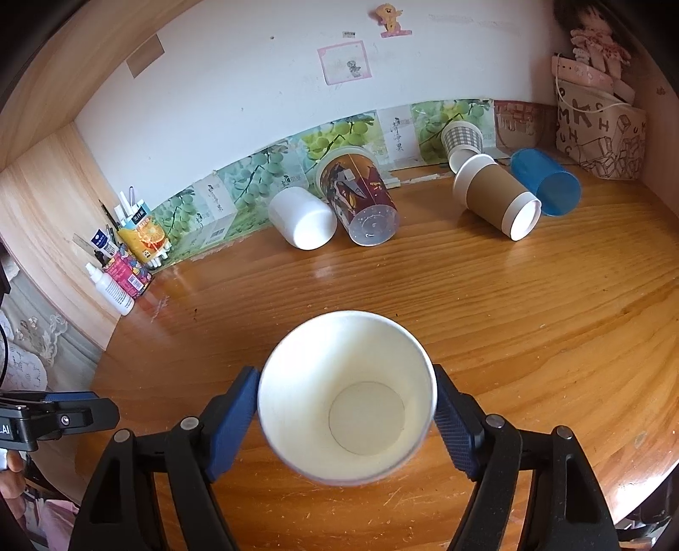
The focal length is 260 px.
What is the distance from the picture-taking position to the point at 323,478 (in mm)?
77

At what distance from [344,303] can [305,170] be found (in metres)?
0.307

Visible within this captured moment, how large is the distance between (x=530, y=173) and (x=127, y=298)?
68.6 cm

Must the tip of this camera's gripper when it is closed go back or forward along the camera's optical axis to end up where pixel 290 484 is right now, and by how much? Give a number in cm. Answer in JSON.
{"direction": "forward", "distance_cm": 2.1}

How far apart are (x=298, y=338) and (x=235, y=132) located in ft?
1.386

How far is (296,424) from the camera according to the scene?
0.109m

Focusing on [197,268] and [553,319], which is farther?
[197,268]

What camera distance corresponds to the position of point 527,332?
0.551 ft

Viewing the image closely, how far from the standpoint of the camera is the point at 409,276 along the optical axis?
0.791 ft

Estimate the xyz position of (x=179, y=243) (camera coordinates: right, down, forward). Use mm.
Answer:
(-364, -125, 495)

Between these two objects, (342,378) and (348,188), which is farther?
(348,188)

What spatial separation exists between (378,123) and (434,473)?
46.3 cm

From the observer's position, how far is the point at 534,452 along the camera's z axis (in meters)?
0.055

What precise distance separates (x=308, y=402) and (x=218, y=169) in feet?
1.516

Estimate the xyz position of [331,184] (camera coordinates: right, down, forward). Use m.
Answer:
(-0.013, -0.131, 0.280)

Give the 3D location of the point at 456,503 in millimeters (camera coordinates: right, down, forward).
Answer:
(69, 126, 113)

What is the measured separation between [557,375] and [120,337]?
604mm

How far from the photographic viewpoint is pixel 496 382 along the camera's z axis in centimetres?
15.6

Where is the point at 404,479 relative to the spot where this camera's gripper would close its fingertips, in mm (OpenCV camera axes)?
(38, 78, 6)

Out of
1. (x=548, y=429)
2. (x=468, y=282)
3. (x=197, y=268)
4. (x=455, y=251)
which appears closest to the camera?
(x=548, y=429)

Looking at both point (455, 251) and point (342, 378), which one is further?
point (455, 251)

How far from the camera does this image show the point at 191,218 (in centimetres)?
48.3

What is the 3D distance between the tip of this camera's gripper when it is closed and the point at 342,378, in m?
0.013

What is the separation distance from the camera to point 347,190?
25.8 centimetres

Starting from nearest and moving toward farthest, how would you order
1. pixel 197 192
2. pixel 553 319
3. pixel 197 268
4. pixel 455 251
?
pixel 553 319 → pixel 455 251 → pixel 197 268 → pixel 197 192

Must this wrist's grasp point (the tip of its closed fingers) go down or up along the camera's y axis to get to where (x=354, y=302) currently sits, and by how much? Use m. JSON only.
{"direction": "up", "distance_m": 0.033}

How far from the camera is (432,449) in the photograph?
0.143 metres
